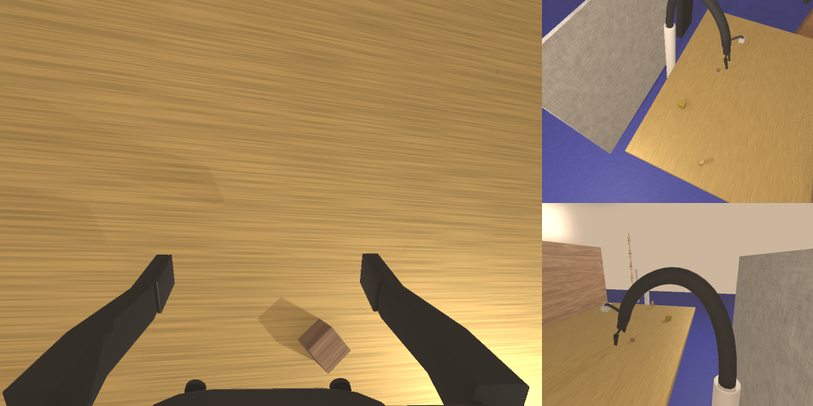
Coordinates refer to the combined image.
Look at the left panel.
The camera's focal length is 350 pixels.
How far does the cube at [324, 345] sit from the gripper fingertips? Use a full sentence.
Measured at the fingertips, my distance to the cube at [324, 345] is 62 millimetres.
